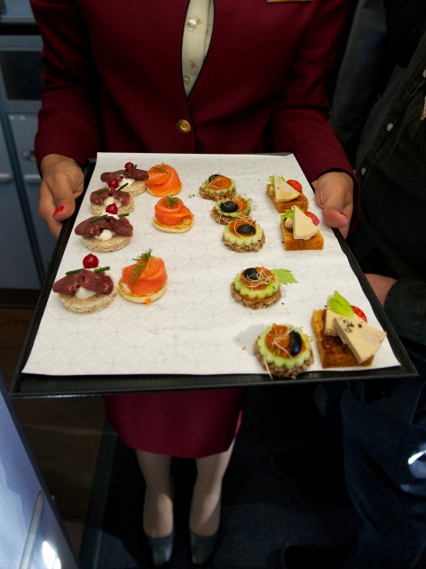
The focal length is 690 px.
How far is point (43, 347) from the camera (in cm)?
156.8
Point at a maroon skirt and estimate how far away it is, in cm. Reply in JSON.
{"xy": [177, 420], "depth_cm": 193.9}
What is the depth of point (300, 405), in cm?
266.3
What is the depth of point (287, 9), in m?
1.777
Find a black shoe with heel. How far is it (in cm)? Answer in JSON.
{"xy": [202, 547], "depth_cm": 219.5}
